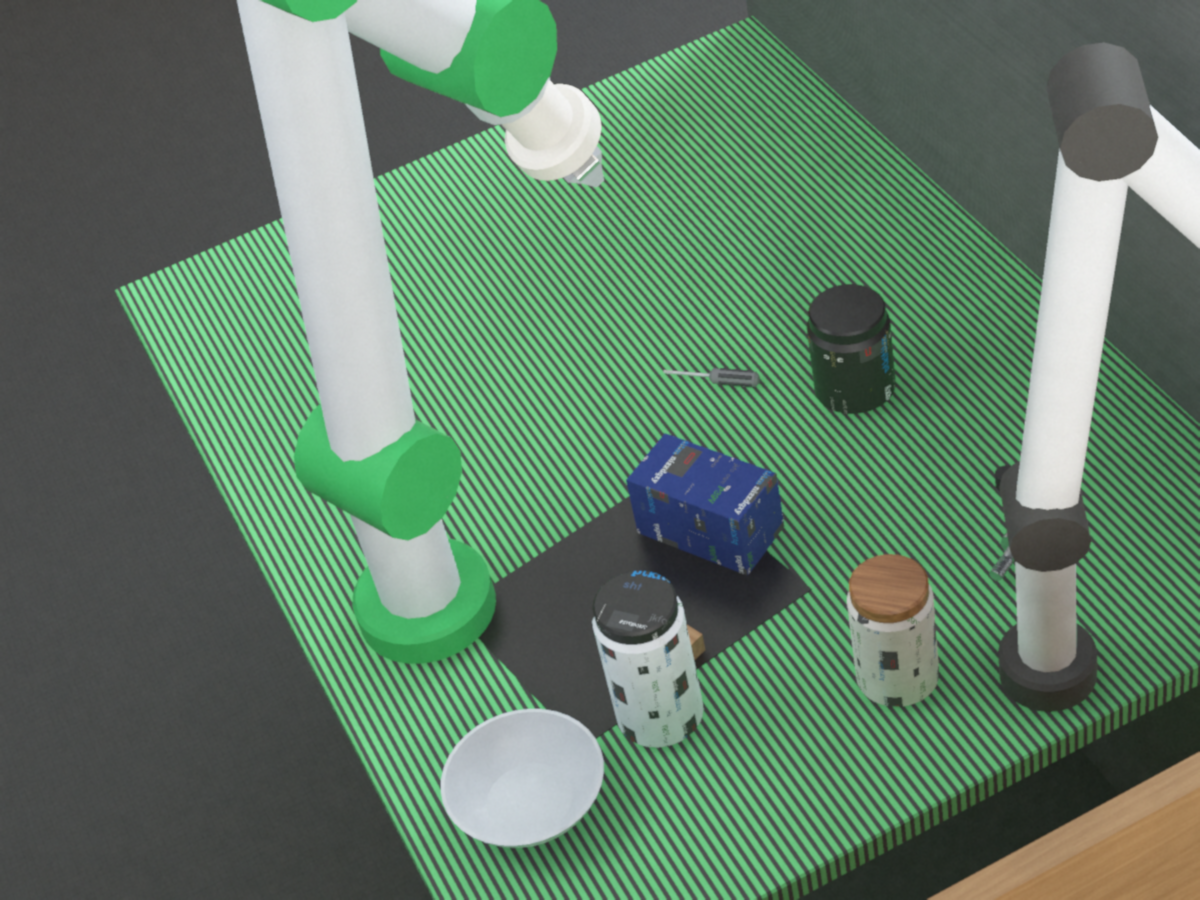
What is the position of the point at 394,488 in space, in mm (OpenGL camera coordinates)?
(-167, -31, -1712)

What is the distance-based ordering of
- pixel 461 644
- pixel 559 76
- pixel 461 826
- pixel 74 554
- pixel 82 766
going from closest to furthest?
pixel 461 826
pixel 461 644
pixel 82 766
pixel 74 554
pixel 559 76

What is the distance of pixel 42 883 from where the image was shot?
2.644m

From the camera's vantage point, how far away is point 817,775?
1.711m

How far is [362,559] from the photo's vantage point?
1.964 meters

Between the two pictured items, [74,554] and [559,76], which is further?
[559,76]

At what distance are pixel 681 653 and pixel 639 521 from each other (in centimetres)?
24.8

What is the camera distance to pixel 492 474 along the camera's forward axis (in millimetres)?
2015

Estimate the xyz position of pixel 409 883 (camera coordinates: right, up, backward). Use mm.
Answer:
(-231, -526, -2554)

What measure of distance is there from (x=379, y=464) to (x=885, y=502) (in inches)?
18.97

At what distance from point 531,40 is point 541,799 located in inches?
24.16

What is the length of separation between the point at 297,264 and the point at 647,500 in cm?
42.8

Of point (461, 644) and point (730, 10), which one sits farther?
point (730, 10)

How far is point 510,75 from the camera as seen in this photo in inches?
64.43

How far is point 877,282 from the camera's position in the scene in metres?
2.117

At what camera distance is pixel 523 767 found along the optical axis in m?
1.760

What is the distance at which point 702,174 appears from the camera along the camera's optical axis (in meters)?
2.285

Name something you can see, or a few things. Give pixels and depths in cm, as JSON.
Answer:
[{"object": "bowl", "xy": [522, 778], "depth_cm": 175.2}]
